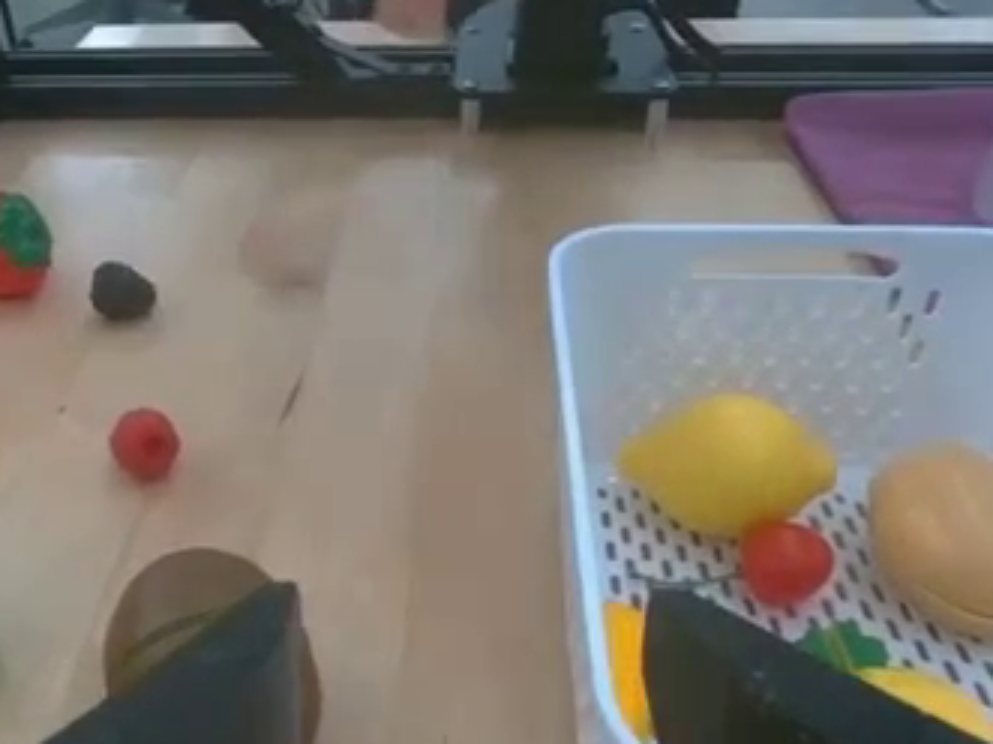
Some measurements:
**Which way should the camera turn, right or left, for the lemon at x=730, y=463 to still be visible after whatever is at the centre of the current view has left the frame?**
Right

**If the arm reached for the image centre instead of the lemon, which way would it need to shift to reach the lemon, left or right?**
Right

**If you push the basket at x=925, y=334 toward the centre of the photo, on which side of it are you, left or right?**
Right

